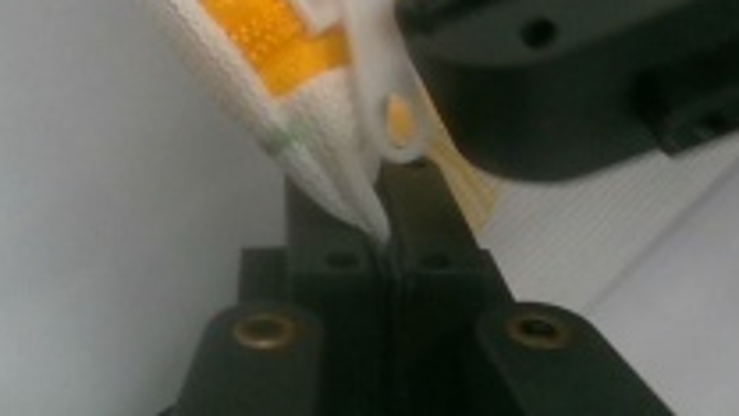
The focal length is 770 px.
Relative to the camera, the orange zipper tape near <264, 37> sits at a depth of 3.8 inches.
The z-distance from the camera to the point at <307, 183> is 4.0 inches.
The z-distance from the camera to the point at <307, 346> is 2.9 inches.
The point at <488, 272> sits 3.3 inches from the camera.
